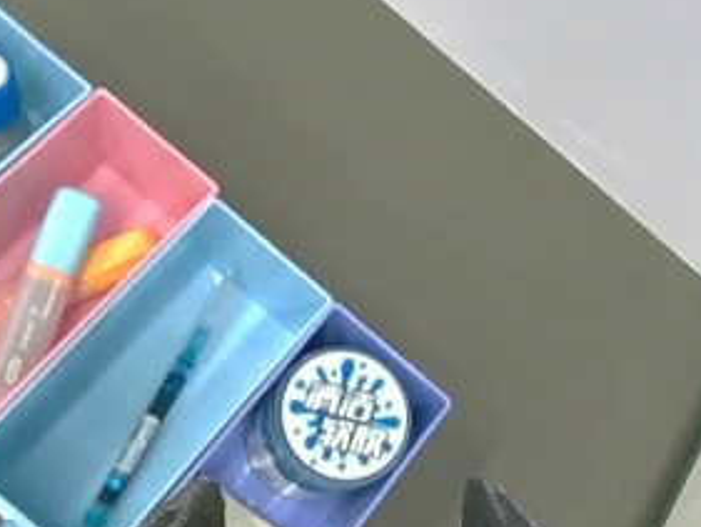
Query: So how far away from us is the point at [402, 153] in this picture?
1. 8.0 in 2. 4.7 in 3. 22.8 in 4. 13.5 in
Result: 3
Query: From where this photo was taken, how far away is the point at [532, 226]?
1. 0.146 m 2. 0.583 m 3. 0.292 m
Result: 2
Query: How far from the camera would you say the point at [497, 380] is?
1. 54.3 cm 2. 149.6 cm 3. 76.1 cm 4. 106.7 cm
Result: 1
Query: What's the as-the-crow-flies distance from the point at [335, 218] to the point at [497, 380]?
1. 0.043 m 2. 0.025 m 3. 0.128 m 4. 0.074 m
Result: 3
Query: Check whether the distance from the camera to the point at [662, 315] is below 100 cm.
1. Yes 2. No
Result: 1
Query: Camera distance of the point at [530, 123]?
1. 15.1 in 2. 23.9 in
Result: 2
